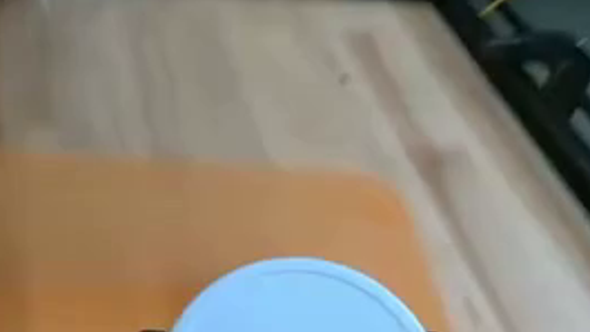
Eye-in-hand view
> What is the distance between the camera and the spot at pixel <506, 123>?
19.8 in.
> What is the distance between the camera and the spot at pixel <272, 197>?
12.1 in.
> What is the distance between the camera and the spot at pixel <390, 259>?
11.6 in.
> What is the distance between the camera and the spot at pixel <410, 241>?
11.4 in.
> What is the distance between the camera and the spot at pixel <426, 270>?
10.9 in.
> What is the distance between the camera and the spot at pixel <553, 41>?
21.5 in.
